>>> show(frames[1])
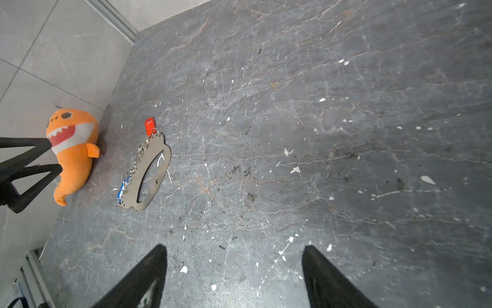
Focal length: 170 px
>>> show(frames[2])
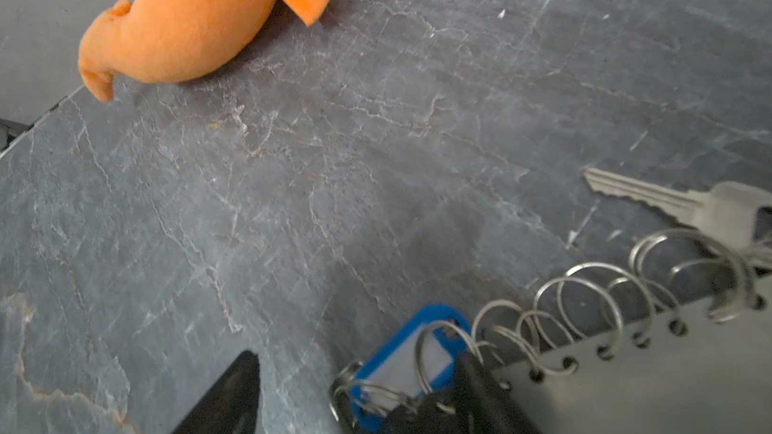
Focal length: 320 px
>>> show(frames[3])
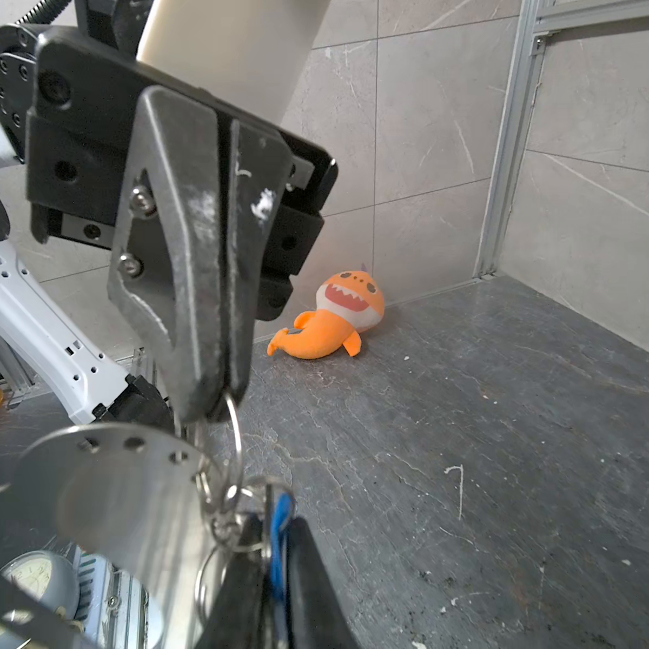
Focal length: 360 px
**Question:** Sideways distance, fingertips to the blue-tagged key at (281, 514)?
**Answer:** right: 2 mm

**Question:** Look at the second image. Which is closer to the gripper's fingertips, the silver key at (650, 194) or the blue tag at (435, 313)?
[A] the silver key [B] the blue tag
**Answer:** B

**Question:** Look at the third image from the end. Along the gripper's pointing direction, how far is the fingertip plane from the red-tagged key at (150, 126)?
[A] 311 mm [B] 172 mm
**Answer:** A

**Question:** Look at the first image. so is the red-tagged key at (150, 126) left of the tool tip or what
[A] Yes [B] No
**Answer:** A

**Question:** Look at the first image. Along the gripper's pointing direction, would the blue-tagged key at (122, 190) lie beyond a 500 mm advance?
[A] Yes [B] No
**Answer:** B

